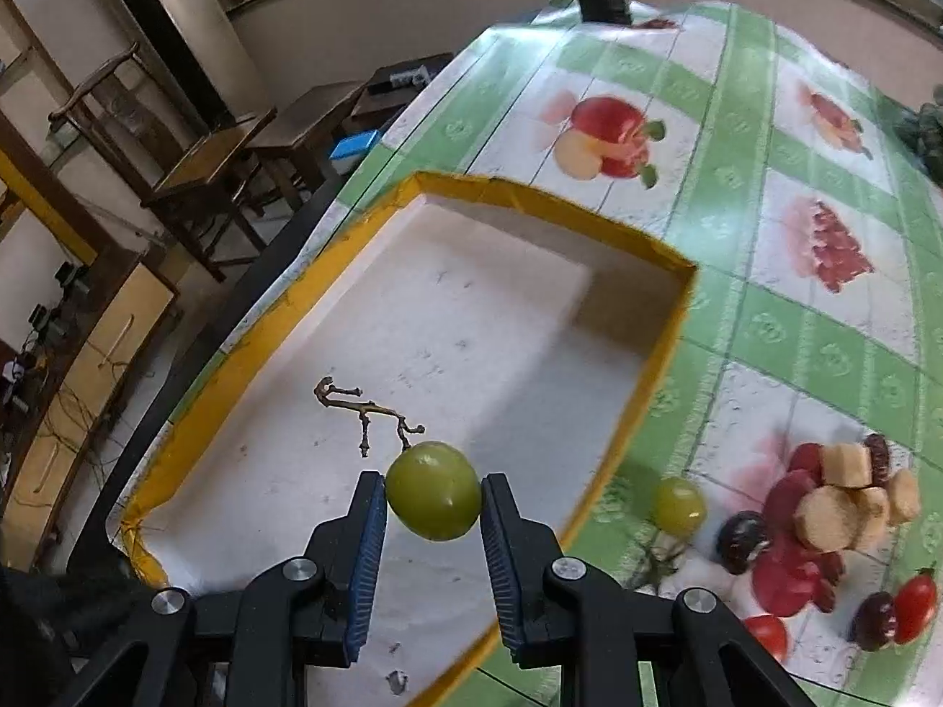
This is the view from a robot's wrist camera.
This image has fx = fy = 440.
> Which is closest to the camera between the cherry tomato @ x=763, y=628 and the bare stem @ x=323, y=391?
The cherry tomato @ x=763, y=628 and the bare stem @ x=323, y=391 differ in depth, and the closer of them is the cherry tomato.
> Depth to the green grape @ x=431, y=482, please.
The distance between the camera and the green grape @ x=431, y=482 comes out to 110 millimetres.
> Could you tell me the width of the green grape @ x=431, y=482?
The real-world width of the green grape @ x=431, y=482 is close to 24 millimetres.
